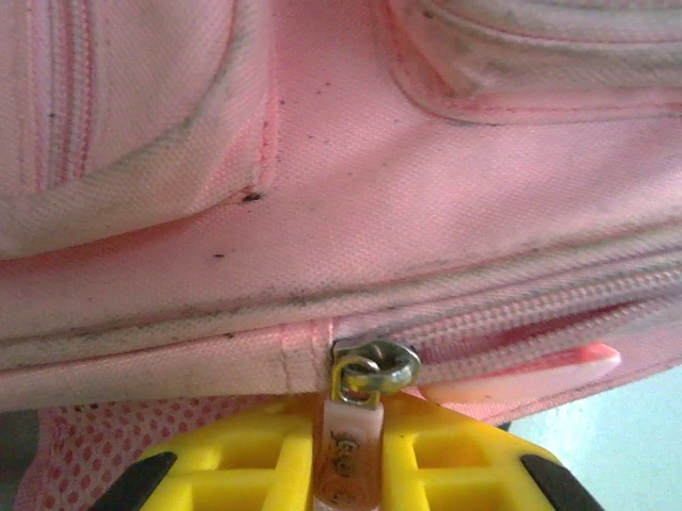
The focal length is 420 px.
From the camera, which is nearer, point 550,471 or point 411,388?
point 550,471

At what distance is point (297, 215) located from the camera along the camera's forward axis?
0.07 meters

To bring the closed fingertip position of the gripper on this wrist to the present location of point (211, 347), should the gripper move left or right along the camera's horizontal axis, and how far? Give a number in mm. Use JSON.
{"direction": "left", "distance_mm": 24}

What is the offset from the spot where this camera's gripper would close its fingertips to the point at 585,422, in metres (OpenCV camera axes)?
(0.073, 0.016, 0.033)

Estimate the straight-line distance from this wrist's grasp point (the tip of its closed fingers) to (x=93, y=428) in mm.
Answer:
58

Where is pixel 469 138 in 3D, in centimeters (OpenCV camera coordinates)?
(2.4, -2.1, 7.6)

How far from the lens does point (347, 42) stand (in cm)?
7.4

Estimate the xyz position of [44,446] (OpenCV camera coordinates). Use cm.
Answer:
(-6.8, 4.3, 9.6)

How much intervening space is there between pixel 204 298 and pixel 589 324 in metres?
0.07

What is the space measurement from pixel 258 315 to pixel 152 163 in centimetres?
3.1

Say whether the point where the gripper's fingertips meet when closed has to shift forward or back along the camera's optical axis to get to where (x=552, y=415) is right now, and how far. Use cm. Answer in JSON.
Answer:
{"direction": "forward", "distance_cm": 3.5}

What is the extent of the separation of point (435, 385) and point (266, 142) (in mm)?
53

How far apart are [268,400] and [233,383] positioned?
1.0 centimetres

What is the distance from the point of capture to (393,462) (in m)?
0.06

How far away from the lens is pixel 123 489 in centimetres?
5.6

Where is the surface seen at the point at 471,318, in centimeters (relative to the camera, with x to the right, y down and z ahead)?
(2.3, 1.1, 7.5)

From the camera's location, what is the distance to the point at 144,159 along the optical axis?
0.07m

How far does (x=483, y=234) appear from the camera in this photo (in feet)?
0.25

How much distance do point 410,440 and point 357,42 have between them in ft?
0.23

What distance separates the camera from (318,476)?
79 millimetres

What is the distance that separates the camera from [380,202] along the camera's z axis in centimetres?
7.4

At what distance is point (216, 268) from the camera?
76 mm
